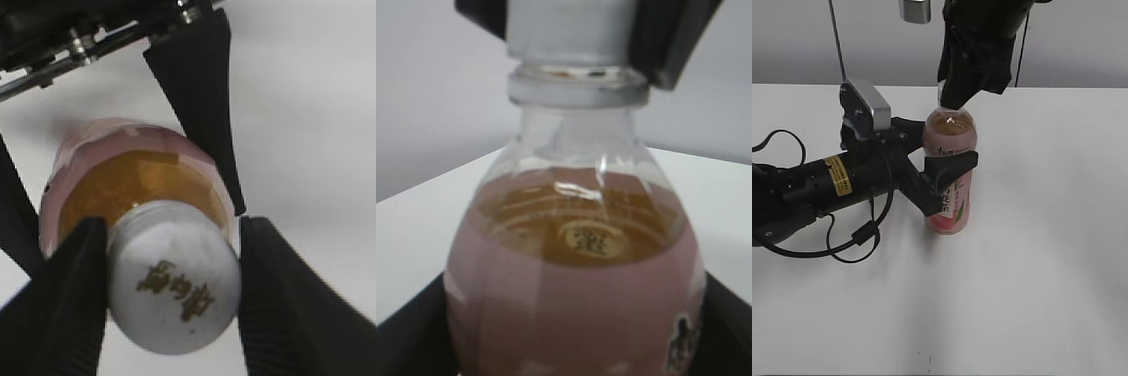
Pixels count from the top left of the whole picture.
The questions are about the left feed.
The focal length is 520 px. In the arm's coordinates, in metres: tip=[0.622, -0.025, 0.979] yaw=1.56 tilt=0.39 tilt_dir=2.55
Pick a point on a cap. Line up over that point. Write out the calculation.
Cap: at (177, 283)
Where the gripper would land: (175, 260)
Error right in the picture: about -0.002 m
Error up in the picture: about -0.001 m
Picture right, in the arm's axes = (cos(yaw), sin(yaw)) = (cos(1.56), sin(1.56)) = (0.011, 1.000)
Picture up, in the arm's axes = (-sin(yaw), cos(yaw)) = (-1.000, 0.011)
Move = error right * picture right + error up * picture up = -0.002 * (0.011, 1.000) + (-0.001) * (-1.000, 0.011) = (0.001, -0.002) m
New position = tip + move = (0.622, -0.025) + (0.001, -0.002) = (0.623, -0.027) m
Length of the move = sqrt(0.001^2 + (-0.002)^2) = 0.002 m
Lined up before the move (within 0.02 m)? 0.002 < 0.02, so yes
